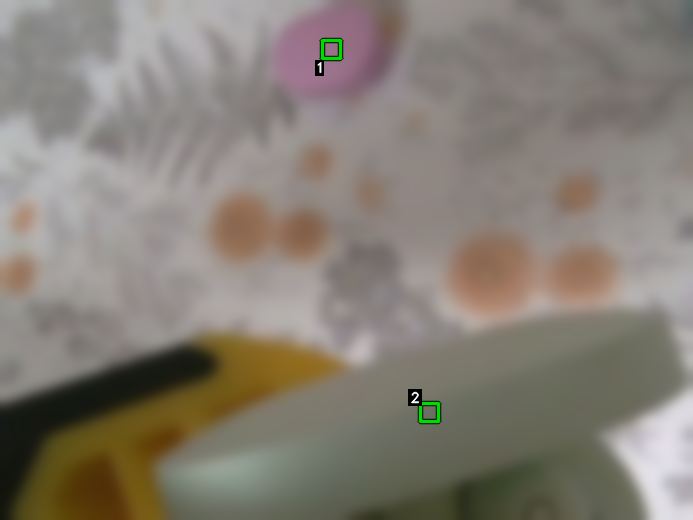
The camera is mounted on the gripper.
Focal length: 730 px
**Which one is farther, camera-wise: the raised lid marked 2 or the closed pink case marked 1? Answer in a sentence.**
The closed pink case is further.

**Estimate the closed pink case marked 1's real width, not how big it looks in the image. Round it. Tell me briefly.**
About 2 inches.

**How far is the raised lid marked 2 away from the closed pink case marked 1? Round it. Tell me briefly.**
Straight line: 13 inches.

